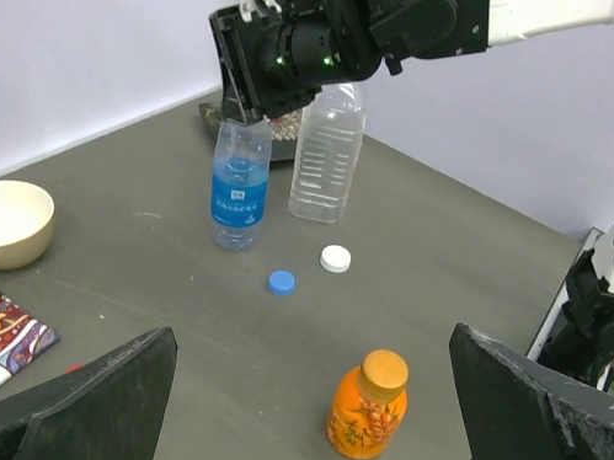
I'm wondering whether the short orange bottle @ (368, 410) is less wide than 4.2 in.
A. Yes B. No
A
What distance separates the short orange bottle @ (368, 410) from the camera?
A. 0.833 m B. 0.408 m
B
